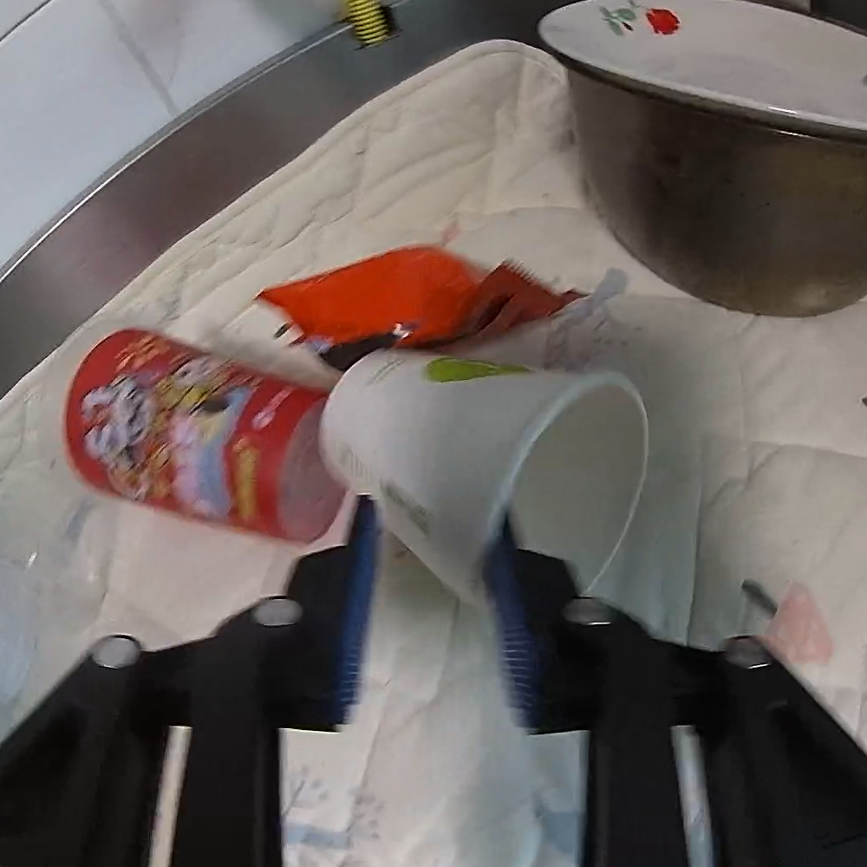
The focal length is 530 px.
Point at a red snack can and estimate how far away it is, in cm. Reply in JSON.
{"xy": [193, 440], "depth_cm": 16.5}
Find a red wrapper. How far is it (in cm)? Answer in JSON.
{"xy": [410, 302], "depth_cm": 16.7}
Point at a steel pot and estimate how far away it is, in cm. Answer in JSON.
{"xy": [748, 215], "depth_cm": 15.2}
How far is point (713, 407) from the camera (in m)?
0.171
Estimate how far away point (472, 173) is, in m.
0.294
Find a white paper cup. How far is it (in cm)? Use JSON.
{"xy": [497, 458], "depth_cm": 11.2}
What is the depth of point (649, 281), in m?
0.214
